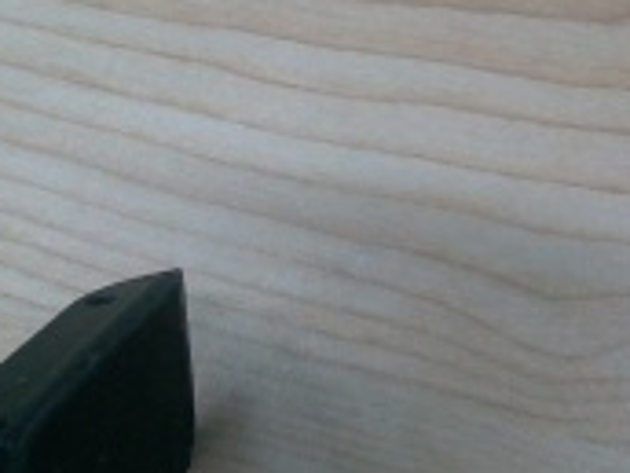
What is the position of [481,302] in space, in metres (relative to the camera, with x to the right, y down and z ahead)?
(0.024, 0.009, 0.110)

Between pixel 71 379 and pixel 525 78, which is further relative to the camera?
pixel 525 78

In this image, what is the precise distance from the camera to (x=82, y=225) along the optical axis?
0.125 m

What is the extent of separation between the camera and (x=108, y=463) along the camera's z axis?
2.97 inches

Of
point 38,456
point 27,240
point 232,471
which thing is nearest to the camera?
point 38,456

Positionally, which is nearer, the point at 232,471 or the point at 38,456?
the point at 38,456

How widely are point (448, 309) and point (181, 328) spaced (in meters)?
0.038

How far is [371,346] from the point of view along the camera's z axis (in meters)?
0.109

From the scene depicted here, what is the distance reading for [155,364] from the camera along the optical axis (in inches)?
3.34

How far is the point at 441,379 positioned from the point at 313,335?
0.062 ft

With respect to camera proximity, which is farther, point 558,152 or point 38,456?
point 558,152

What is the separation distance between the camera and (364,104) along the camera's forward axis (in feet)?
0.425

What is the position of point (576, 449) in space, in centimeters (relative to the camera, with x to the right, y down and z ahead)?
(3.4, 2.7, 9.8)

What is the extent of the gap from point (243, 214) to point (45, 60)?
0.155 ft

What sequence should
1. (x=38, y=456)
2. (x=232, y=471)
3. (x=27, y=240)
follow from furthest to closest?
(x=27, y=240), (x=232, y=471), (x=38, y=456)

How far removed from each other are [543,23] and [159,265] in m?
0.075

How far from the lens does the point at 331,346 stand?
0.110 m

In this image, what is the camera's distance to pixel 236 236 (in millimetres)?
121

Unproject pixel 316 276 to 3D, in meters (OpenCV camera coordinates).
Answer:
(0.001, 0.006, 0.115)

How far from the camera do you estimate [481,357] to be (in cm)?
10.6

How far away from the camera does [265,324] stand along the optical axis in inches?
4.44

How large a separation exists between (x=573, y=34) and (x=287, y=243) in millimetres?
60
